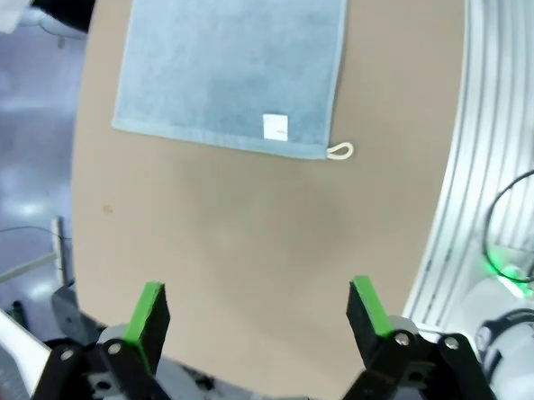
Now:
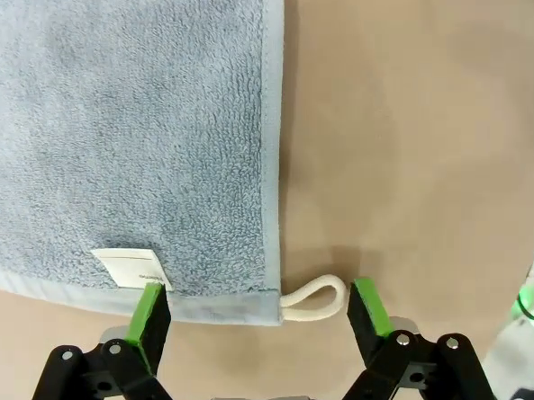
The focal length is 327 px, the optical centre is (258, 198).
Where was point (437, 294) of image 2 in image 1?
[393, 163]
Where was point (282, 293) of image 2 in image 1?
[328, 147]
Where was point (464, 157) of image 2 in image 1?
[400, 103]
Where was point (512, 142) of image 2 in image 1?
[424, 101]
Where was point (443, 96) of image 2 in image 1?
[392, 81]
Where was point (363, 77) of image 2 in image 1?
[363, 72]
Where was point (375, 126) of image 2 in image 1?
[366, 88]
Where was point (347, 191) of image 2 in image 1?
[355, 108]
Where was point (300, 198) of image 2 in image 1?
[339, 108]
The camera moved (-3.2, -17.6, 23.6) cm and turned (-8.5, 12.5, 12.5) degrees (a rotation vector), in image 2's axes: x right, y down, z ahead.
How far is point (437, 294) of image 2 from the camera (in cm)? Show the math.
In image 1: (393, 163)
Lens distortion: too large to triangulate
Depth ≈ 15.0 cm
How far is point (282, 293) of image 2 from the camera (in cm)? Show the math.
In image 1: (328, 147)
Lens distortion: small
With the camera's turn undone = (328, 147) rotated by (8.5, -12.5, -12.5) degrees = (239, 91)
Shift in y = 91 - 293 = -202 px
Pixels from centre = 91 - 198 = -107 px
Depth = (focal length × move down - pixels from centre × move ahead) / shift = (327 × (-17.6) - (-107) × 23.6) / (-202) = (-5755.2 - (-2525.2)) / (-202) = -3230 / (-202) = 16.0 cm
